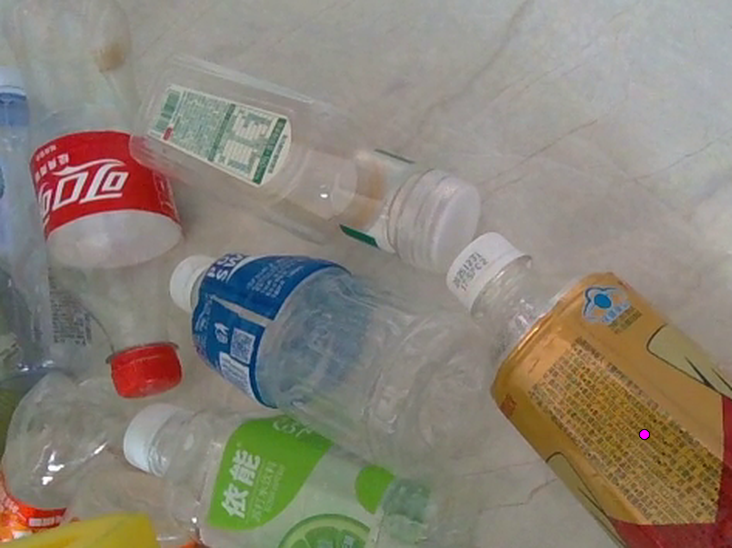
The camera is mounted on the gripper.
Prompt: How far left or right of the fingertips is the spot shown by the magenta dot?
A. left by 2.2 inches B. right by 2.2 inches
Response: B

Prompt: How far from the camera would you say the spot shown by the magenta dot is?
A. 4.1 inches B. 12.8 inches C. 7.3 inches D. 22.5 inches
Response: C

